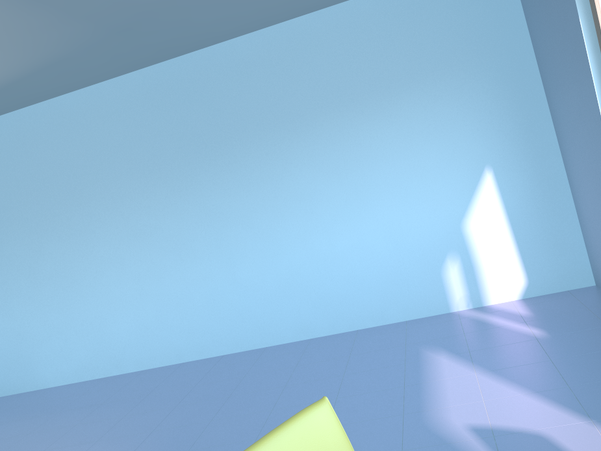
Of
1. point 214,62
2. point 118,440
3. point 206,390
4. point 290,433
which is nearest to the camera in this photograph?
point 290,433

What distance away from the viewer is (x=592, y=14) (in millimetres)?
3047

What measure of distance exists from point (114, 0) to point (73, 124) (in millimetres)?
1978

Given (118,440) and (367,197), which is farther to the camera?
(367,197)

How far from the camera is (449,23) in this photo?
4306 millimetres

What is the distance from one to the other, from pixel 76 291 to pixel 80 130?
4.65 ft

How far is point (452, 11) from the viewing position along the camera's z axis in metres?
4.30

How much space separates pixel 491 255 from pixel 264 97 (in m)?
2.14

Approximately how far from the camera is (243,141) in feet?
15.3

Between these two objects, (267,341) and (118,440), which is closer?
(118,440)

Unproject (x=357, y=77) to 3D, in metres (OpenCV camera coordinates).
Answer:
(0.44, -1.15, 4.46)

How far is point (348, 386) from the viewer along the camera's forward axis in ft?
11.1

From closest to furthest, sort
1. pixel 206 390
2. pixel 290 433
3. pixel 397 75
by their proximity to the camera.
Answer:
pixel 290 433
pixel 206 390
pixel 397 75

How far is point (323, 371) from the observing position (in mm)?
3771

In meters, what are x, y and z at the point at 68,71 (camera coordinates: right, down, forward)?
(-1.76, -1.17, 4.39)

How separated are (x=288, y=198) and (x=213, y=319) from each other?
47.6 inches

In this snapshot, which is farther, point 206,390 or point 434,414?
point 206,390

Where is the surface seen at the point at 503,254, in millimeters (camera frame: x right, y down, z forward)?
(1480, 211, 4207)

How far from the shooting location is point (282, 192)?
4.58m

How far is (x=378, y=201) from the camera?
4.41m

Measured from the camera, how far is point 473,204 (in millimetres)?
4254

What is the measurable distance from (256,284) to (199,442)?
170 cm

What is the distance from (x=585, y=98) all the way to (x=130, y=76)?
3494 mm
